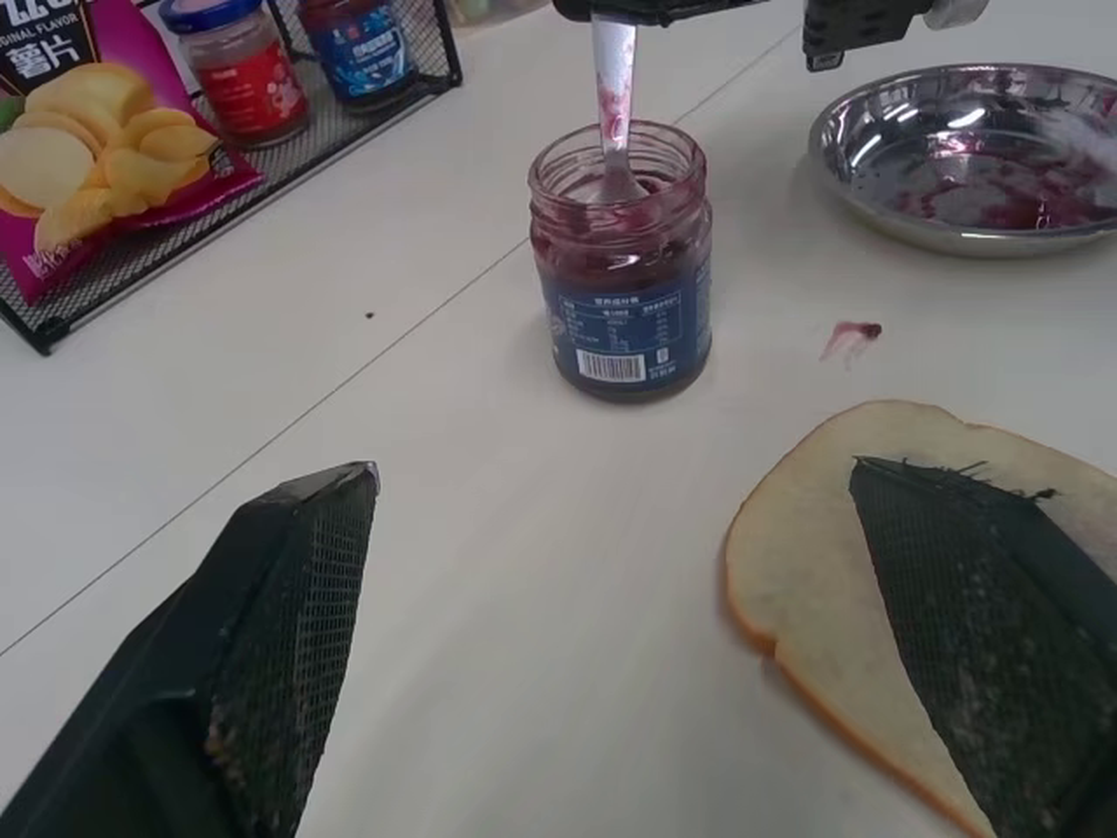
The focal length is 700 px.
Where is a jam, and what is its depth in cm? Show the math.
Position in the image: (623, 262)
Edges: (537, 263), (709, 258)
Size in the image = sqrt((709 - 537)^2 + (263 - 258)^2) = 172 px
True size: about 5.3 cm
Depth = focal length * true size / size in the image = 700 * 5.3 / 172 = 21.6 cm
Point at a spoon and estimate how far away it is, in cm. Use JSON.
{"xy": [611, 109], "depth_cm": 21.1}
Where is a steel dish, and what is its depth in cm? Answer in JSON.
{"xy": [978, 156], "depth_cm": 30.6}
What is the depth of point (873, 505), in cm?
9.4
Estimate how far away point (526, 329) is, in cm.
28.4
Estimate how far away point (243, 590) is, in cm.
6.3
